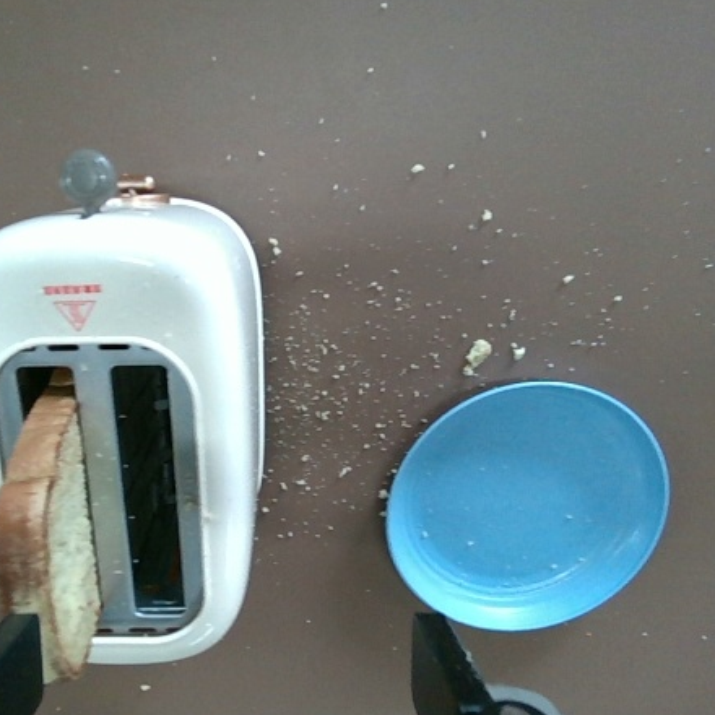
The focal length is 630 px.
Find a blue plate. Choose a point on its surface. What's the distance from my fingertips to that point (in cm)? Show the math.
Where the fingertips would meet: pixel (228, 626), depth ≈ 16.4 cm
Blue plate: pixel (528, 502), depth ≈ 46.1 cm
Forward = object depth − fingertip depth = 46.1 − 16.4 = 29.7 cm
Right of the fingertips ≈ 20.2 cm
Down from the fingertips ≈ 2.2 cm
Straight-line distance = √(forward² + right² + down²) = √(29.7² + 20.2² + 2.2²) = 36.0 cm
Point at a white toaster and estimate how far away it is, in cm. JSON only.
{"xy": [207, 301], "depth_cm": 26.1}
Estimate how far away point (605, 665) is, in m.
0.513
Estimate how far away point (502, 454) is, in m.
0.447
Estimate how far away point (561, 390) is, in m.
0.417
